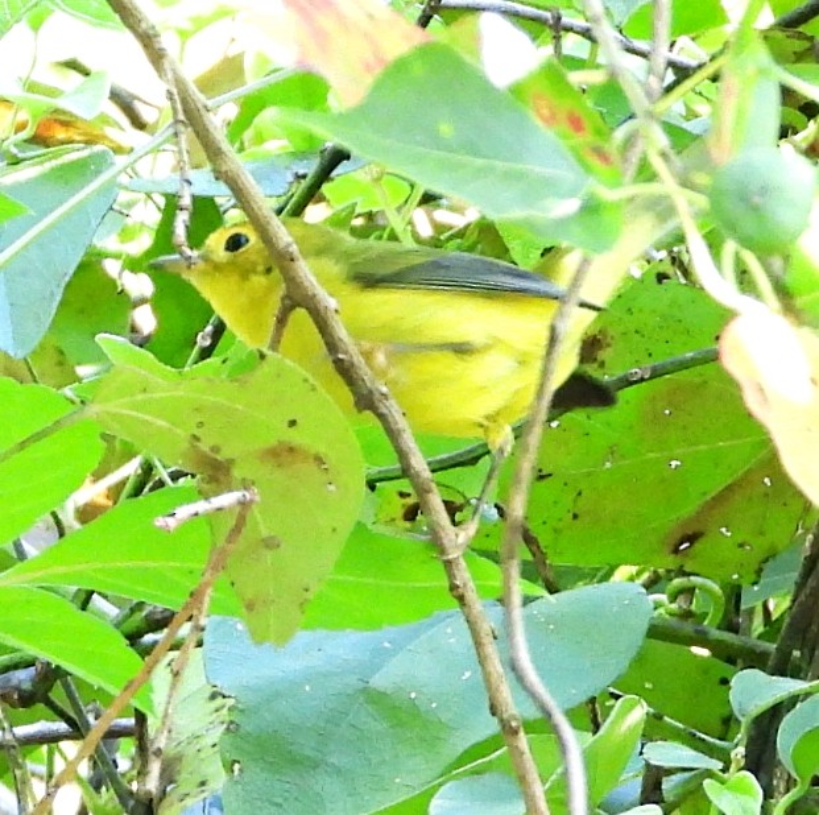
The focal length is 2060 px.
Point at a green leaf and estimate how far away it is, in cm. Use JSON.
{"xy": [470, 147], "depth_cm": 38.3}
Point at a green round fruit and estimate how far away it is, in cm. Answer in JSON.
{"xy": [764, 198], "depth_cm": 37.0}
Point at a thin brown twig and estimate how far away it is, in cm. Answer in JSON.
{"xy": [513, 559], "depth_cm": 43.7}
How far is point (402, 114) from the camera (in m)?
0.38
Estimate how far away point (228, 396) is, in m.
0.50
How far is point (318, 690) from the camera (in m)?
0.61
